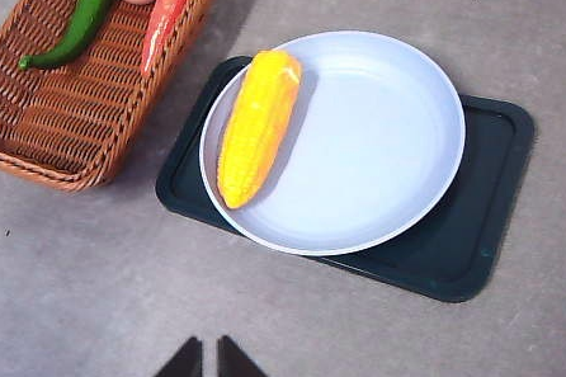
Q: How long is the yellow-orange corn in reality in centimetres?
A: 13.1 cm.
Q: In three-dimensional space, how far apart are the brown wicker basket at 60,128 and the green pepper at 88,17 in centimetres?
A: 11.7 cm.
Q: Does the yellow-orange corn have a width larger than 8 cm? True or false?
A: False.
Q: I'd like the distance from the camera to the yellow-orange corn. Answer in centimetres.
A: 44.0 cm.
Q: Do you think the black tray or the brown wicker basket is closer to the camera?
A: The black tray.
